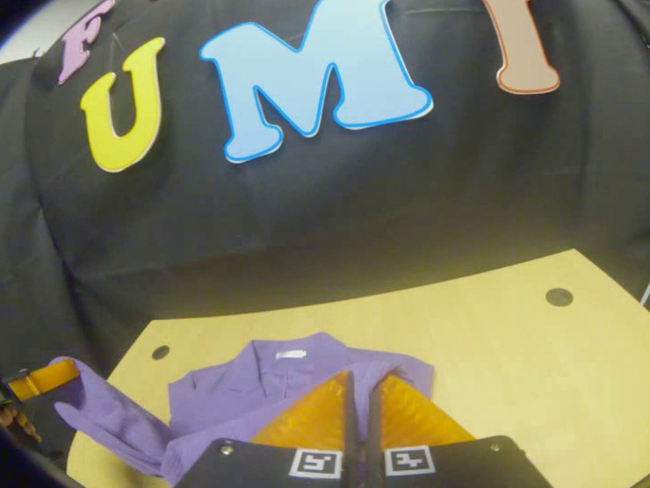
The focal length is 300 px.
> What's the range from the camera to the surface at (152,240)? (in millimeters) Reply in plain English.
Close to 573 millimeters.
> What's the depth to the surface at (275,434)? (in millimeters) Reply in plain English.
About 83 millimeters.
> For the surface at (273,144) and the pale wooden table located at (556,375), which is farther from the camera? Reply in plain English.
The surface at (273,144), it's more distant.
